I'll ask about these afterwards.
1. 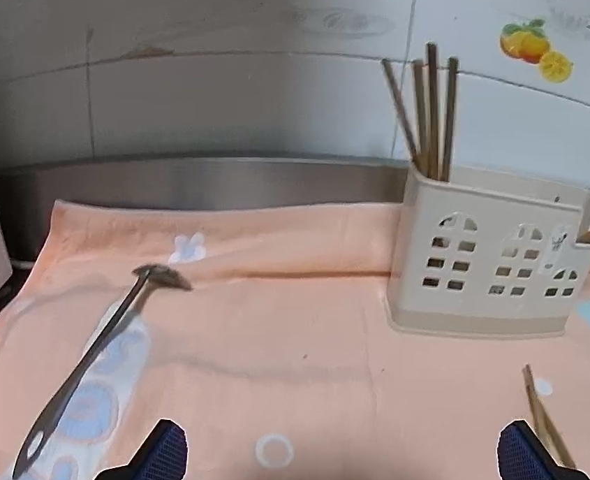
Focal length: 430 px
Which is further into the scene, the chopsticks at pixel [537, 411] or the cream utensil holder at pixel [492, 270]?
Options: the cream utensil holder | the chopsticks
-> the cream utensil holder
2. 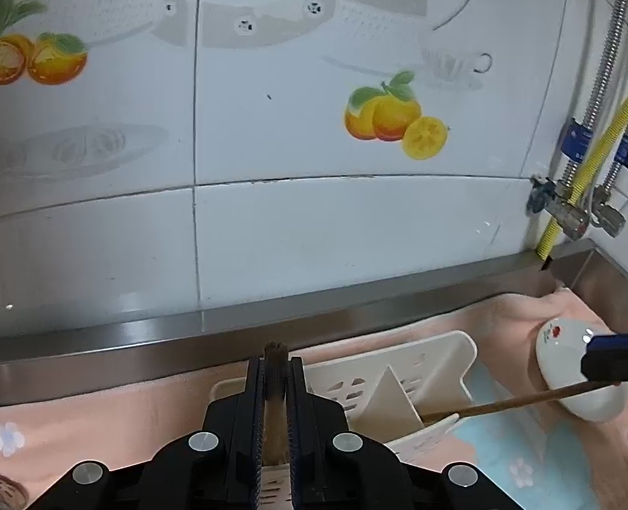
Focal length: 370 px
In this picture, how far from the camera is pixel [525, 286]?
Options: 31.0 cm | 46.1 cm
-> 46.1 cm
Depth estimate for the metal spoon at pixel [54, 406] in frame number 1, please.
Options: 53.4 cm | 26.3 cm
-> 26.3 cm
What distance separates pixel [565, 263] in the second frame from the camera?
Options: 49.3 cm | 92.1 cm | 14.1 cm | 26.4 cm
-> 49.3 cm
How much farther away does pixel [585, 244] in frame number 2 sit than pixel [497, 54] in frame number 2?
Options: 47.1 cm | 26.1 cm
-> 26.1 cm
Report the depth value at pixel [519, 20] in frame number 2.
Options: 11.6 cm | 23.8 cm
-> 23.8 cm
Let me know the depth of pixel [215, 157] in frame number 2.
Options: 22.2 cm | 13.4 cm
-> 22.2 cm
